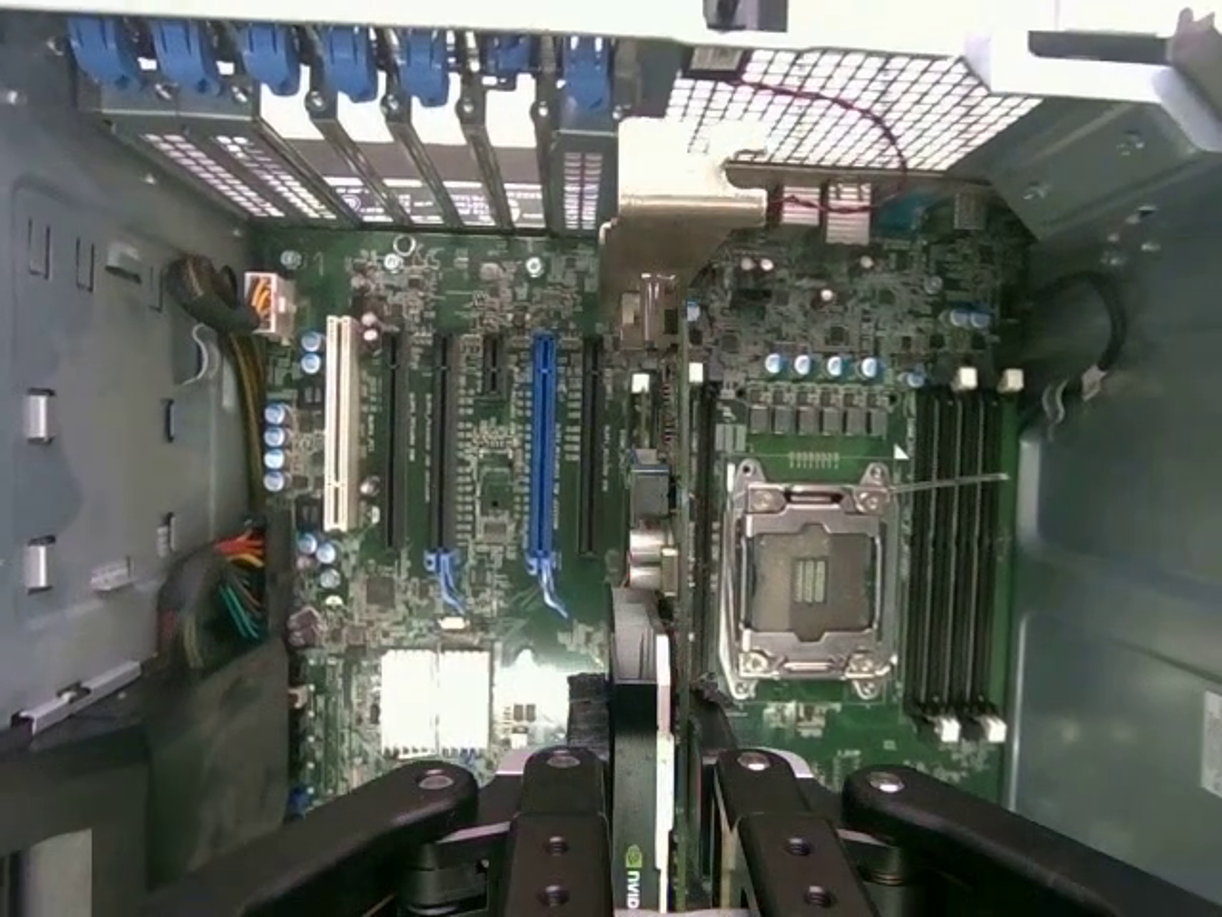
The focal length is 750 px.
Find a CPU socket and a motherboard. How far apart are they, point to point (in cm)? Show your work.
CPU socket: pixel (808, 549), depth ≈ 32.1 cm
Motherboard: pixel (464, 467), depth ≈ 31.5 cm
Gap across the image ≈ 15.0 cm
Depth gap = 32.1 - 31.5 = 0.6 cm
Total distance = √(gap across the image² + depth gap²) = √(15.0² + 0.6²) = 15.0 cm
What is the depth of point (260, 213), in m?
0.29
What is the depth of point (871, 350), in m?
0.32
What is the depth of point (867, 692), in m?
0.33
